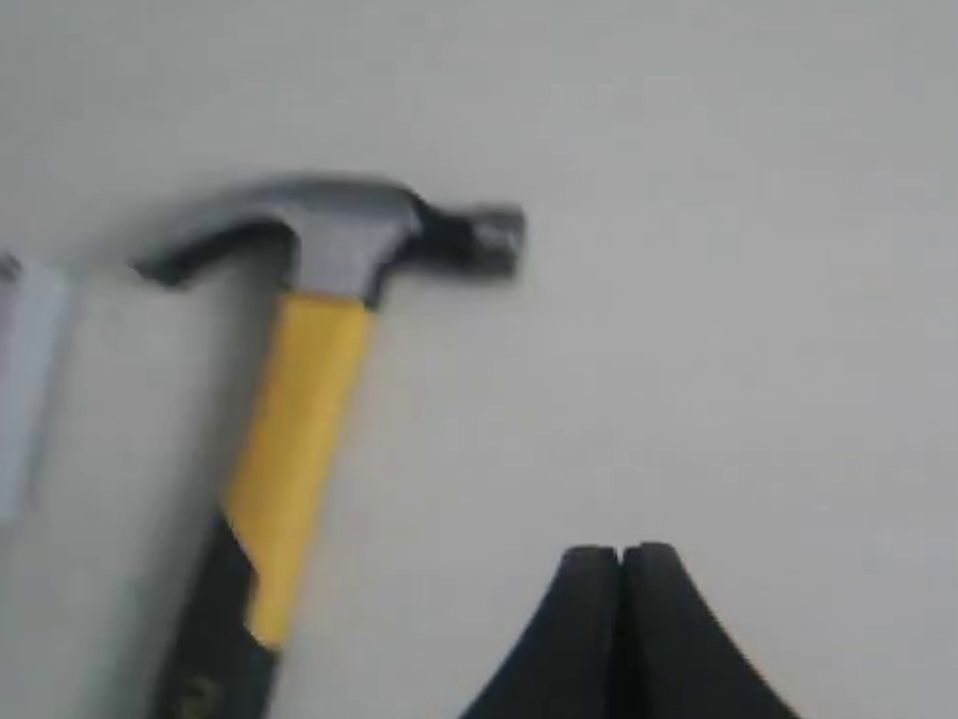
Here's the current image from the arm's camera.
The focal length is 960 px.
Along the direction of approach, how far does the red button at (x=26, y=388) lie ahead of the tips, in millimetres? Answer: 171
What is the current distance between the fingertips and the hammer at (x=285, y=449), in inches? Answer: 7.0
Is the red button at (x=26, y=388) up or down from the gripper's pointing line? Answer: down
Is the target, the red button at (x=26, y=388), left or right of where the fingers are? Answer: left
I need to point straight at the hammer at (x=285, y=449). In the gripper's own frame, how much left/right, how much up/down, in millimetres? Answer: 91 left and 47 down
